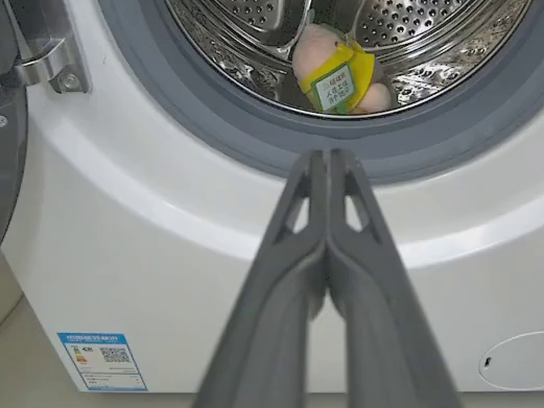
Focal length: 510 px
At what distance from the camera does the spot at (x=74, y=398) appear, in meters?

0.666 meters

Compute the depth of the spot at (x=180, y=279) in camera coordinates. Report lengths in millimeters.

485 millimeters

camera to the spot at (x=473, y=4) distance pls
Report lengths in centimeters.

67.8 centimeters

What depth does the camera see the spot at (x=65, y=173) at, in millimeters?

416 millimeters

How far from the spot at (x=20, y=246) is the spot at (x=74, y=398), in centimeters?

26.7 centimeters

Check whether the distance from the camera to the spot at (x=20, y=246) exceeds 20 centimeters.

yes

